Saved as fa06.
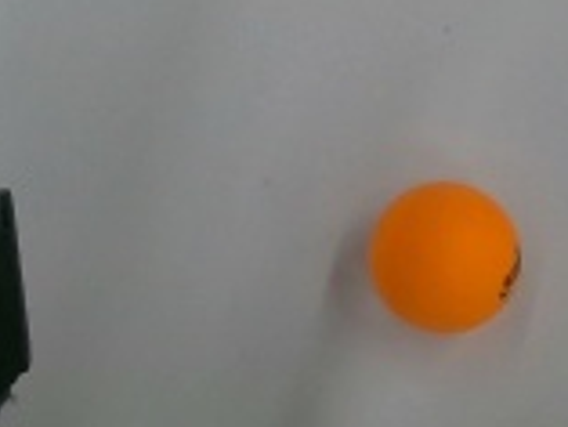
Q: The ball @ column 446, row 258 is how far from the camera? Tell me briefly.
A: It's 7.8 inches away.
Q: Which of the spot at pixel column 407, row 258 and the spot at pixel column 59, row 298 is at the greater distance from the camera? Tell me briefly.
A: The spot at pixel column 59, row 298 is deeper.
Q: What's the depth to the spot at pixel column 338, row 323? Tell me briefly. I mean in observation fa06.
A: I'd estimate 9.2 inches.
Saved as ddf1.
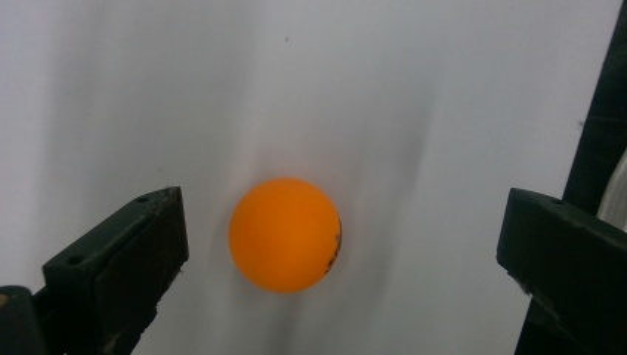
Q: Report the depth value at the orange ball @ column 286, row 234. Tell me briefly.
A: I'd say 4.1 inches.
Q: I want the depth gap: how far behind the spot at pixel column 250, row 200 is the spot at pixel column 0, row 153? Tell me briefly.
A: The gap is 0.9 inches.
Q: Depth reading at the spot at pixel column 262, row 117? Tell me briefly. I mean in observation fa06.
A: Close to 9.6 inches.
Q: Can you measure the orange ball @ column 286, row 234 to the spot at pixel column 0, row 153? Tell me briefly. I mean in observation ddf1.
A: Close to 4.9 inches.
